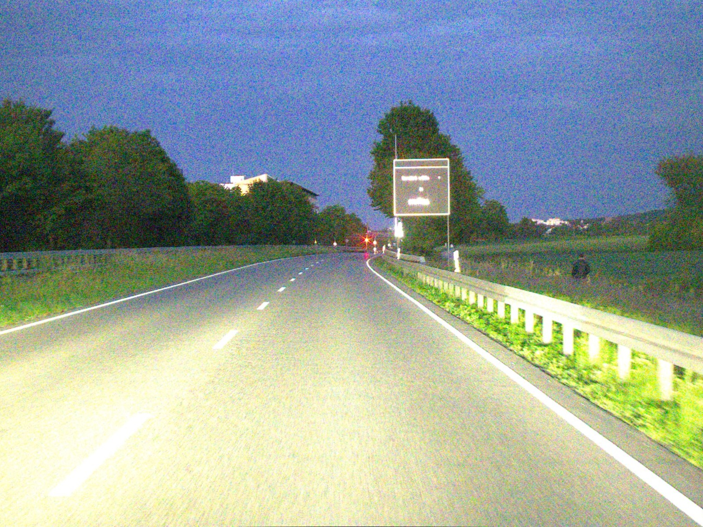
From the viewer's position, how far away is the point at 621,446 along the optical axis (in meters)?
11.2

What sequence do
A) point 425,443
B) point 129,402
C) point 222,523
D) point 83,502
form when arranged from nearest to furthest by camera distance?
point 222,523 → point 83,502 → point 425,443 → point 129,402

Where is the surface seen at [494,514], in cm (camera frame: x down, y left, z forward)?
(139, -79, 839)

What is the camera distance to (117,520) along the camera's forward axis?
26.6 ft

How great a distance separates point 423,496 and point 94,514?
1.97 m

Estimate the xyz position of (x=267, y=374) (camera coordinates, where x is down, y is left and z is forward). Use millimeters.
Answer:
(1225, 928, 16705)

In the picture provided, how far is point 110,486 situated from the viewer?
9.19 metres

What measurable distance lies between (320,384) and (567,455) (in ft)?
17.2

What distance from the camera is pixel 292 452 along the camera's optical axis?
10692 millimetres

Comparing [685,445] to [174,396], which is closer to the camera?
[685,445]

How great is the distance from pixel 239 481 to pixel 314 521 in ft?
4.76

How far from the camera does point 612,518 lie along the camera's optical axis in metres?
8.28

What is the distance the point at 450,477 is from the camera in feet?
31.5

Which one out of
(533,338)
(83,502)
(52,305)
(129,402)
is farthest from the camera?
(52,305)

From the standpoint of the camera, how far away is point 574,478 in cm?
963

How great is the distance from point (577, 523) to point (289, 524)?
1.58 meters

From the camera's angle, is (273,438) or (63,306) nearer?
(273,438)

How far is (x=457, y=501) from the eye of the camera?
8752mm

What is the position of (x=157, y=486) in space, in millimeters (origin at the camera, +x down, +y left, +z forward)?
(1365, 1199, 9289)

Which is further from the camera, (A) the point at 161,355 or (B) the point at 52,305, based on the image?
(B) the point at 52,305

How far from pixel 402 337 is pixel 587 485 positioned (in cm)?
1375

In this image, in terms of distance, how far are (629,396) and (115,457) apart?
5.85 metres

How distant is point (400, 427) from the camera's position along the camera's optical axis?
12168 mm
